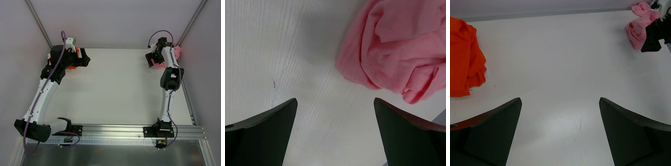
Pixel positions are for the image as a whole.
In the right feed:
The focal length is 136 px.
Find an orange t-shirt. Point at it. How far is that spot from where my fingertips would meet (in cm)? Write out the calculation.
Where the fingertips would meet: at (559, 100), depth ≈ 14.9 cm
Orange t-shirt: at (463, 58), depth ≈ 35.5 cm
Forward = object depth − fingertip depth = 35.5 − 14.9 = 20.6 cm
Right of the fingertips ≈ -25.8 cm
Down from the fingertips ≈ -8.6 cm
Total distance = √(forward² + right² + down²) = √(20.6² + (-25.8)² + (-8.6)²) = 34.1 cm
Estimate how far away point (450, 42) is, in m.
0.35
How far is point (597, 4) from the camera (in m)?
0.64
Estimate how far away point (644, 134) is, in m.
0.07
